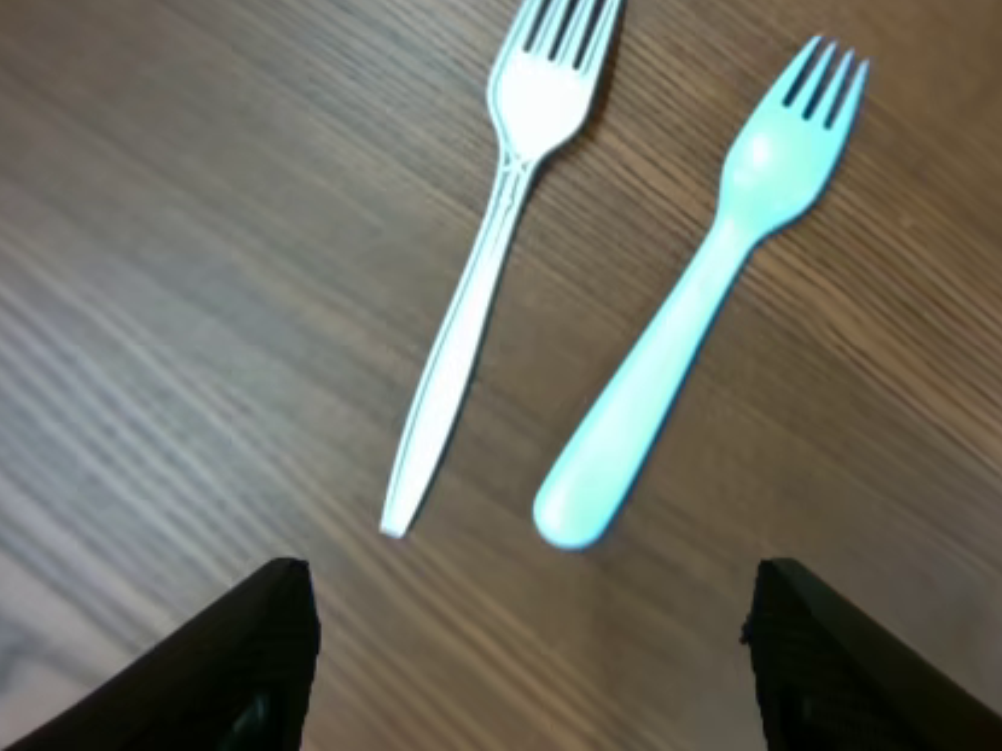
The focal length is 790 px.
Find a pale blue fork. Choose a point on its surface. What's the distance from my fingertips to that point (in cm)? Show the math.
Where the fingertips would meet: pixel (533, 595), depth: about 9.5 cm
Pale blue fork: pixel (790, 143), depth: about 20.6 cm
Forward = object depth - fingertip depth = 20.6 - 9.5 = 11.1 cm
Right of the fingertips: about 6.6 cm
Down from the fingertips: about -8.0 cm
Distance = sqrt(forward^2 + right^2 + down^2) = sqrt(11.1^2 + 6.6^2 + (-8.0)^2) = 15.2 cm
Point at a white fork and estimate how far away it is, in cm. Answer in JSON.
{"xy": [549, 63], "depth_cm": 20.9}
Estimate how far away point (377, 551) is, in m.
0.240
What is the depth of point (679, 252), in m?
0.222
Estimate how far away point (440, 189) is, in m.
0.226
